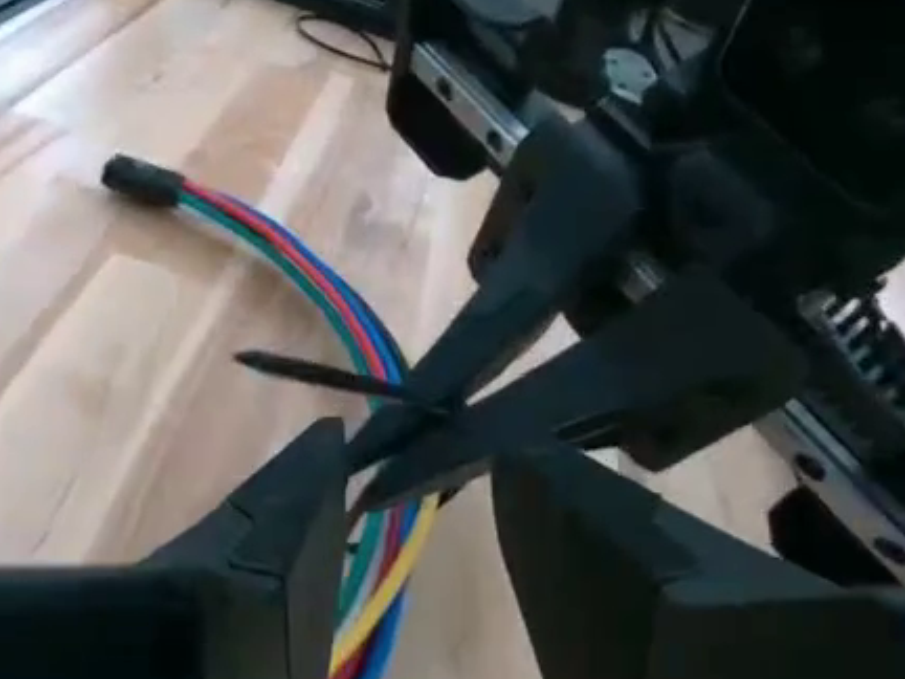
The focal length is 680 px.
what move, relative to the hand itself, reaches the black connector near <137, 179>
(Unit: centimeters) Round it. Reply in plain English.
That's 11 centimeters left, 1 centimeter up and 21 centimeters forward.
